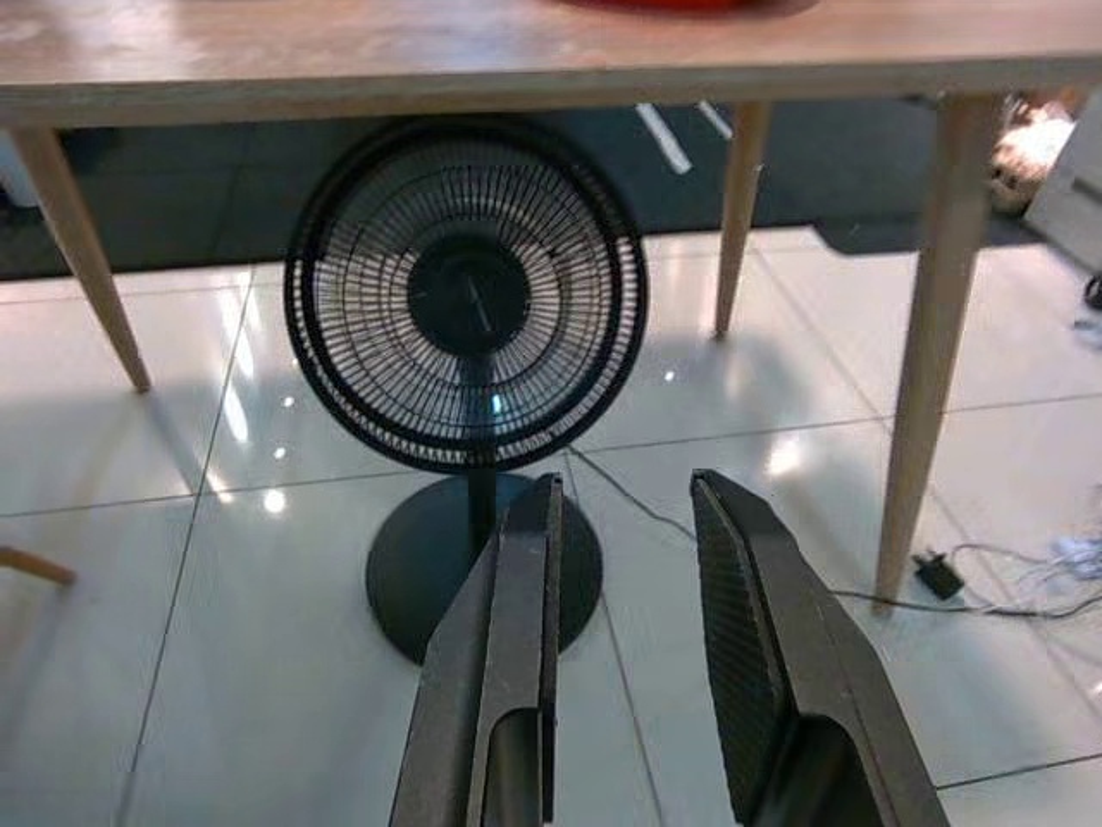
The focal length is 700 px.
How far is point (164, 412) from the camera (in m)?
1.11
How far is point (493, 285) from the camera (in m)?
0.60
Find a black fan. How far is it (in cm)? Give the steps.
Location: (465, 288)
Edges: (289, 254), (555, 450)
Size in pixels = sqrt((555 - 289)^2 + (450 - 254)^2) = 330 px
Physical size ≈ 27.8 cm
Distance from the camera = focal length * physical size / size in pixels = 700 * 27.8 / 330 = 59.0 cm
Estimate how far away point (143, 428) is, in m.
1.09
